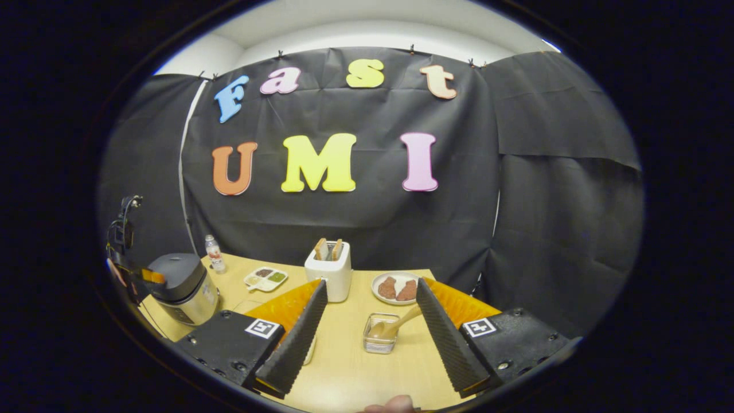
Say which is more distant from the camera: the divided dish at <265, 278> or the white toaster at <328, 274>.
That's the divided dish.

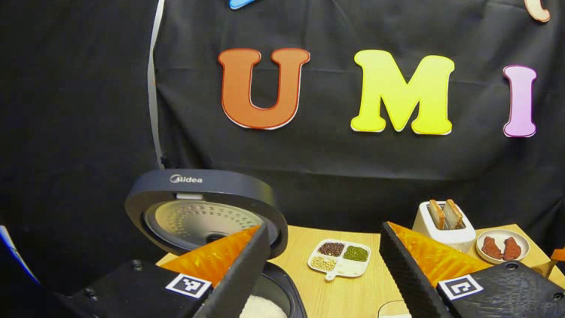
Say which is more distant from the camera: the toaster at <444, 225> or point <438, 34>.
That's point <438, 34>.

